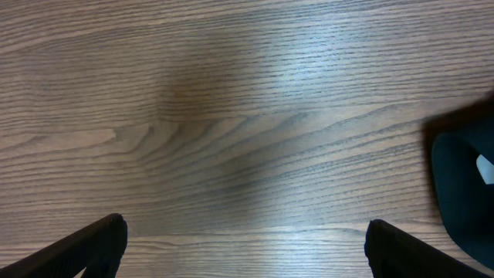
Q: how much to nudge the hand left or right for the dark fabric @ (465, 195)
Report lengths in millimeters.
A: The arm's lateral step to align the jaws with the dark fabric @ (465, 195) is 211 millimeters to the right.
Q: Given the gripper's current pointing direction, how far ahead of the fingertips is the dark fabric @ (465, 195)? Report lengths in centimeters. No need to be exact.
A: Along the tool axis, the dark fabric @ (465, 195) sits beyond the tool tip by 12 centimeters.
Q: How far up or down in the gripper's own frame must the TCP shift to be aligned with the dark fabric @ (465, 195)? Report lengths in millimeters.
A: In the tool frame, the vertical correction needed to align with the dark fabric @ (465, 195) is 82 millimeters down.
